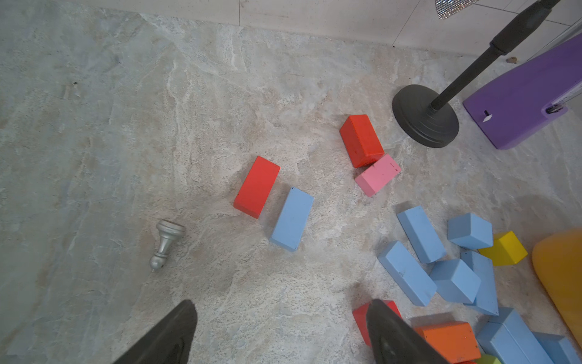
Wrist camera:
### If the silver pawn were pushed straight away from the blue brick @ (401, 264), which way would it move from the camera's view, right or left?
Left

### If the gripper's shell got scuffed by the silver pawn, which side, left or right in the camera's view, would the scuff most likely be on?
Left

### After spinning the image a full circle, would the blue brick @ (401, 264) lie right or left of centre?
Right

